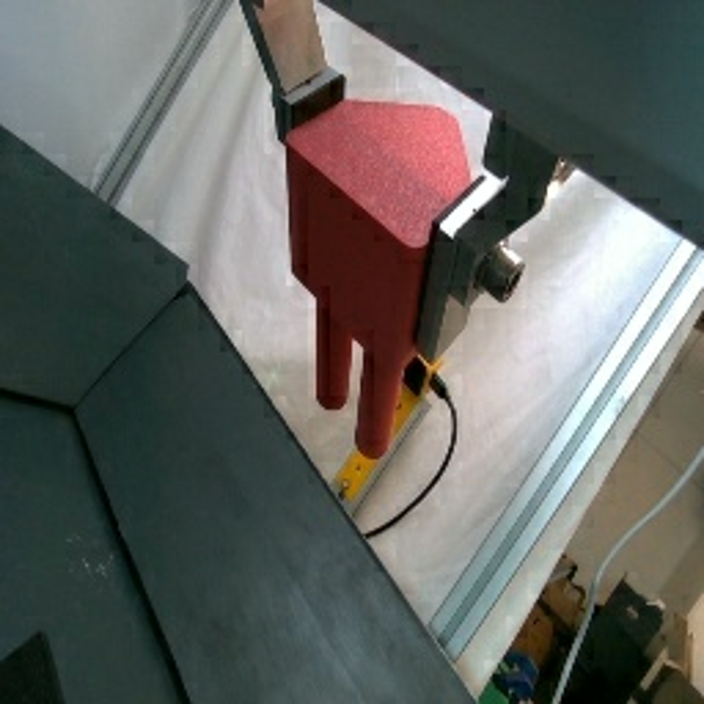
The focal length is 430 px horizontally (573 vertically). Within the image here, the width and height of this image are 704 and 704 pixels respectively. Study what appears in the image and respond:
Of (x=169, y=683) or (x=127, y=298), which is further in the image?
(x=127, y=298)

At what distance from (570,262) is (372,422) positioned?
470mm

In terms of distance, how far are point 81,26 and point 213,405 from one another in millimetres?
700

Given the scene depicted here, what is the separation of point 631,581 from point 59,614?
422.0 cm

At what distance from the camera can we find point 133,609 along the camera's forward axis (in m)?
0.40

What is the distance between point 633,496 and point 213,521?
4055 mm

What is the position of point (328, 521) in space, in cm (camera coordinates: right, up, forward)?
(-1.7, -13.9, 48.0)

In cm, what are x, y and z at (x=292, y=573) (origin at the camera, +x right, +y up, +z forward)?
(-5.2, -16.7, 43.8)

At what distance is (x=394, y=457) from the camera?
582 mm

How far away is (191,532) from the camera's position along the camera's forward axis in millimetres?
446

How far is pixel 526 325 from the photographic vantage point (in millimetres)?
548

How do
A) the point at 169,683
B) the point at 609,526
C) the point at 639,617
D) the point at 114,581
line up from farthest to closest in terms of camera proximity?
the point at 609,526
the point at 639,617
the point at 114,581
the point at 169,683

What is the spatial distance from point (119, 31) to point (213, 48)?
0.19 m

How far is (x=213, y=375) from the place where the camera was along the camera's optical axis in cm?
57.7

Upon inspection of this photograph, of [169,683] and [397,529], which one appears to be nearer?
[169,683]

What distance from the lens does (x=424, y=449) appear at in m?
0.57

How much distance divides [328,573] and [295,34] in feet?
1.32

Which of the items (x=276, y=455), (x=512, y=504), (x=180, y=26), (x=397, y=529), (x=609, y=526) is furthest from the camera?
(x=609, y=526)

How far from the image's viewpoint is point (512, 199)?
97 mm

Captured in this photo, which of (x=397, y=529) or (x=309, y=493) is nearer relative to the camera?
(x=309, y=493)

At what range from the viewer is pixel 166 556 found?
42.8cm

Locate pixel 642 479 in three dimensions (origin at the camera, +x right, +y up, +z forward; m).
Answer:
(2.467, -0.776, 3.524)

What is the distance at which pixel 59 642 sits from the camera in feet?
1.06
